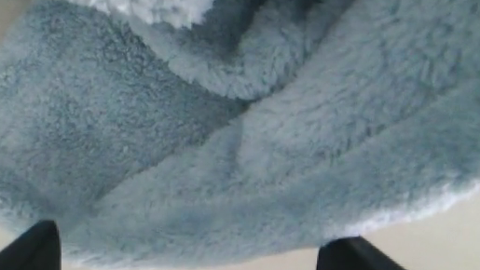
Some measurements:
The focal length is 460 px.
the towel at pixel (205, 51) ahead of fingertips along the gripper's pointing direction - 3.0 cm
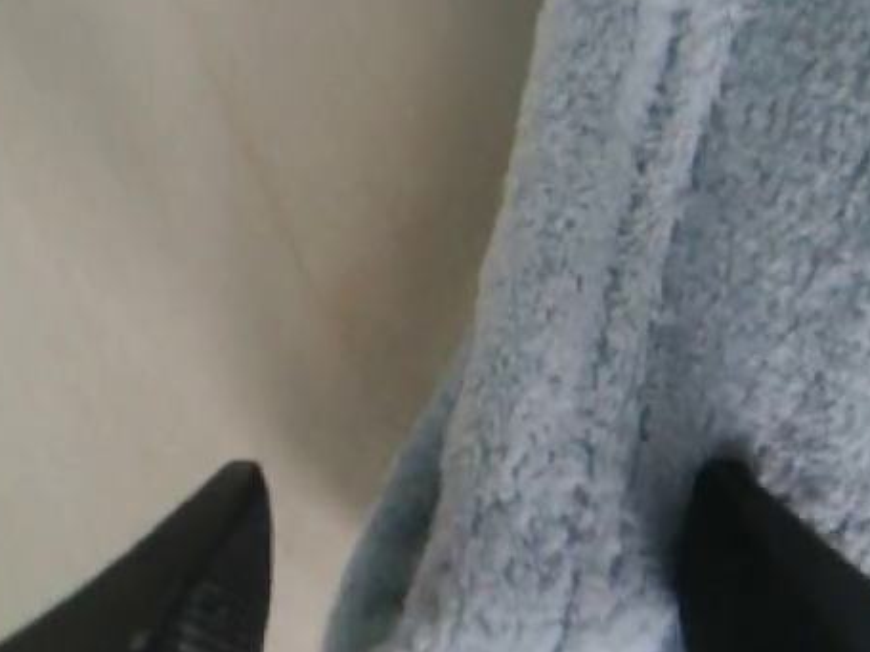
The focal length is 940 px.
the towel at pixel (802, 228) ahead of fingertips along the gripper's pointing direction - 0.6 cm
